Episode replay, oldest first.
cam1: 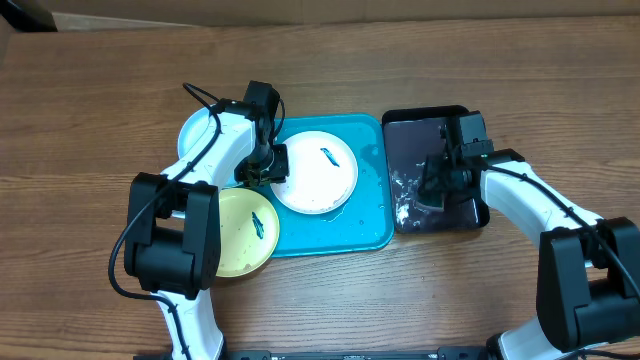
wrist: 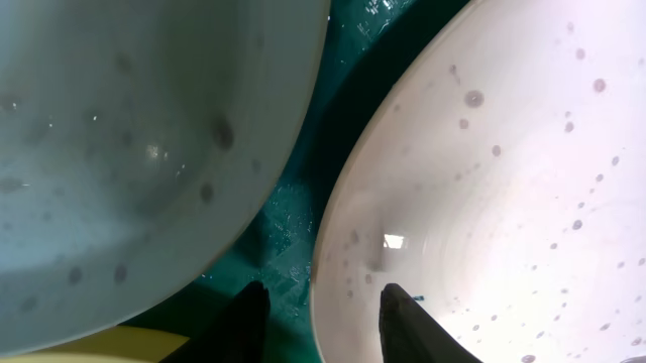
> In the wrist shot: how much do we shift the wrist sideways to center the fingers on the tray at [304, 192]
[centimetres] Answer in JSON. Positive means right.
{"right_cm": -0.5}
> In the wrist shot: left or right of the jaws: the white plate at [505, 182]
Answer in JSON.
{"value": "right"}
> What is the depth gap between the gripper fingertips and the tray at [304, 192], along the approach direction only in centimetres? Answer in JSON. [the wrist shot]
{"value_cm": 1.3}
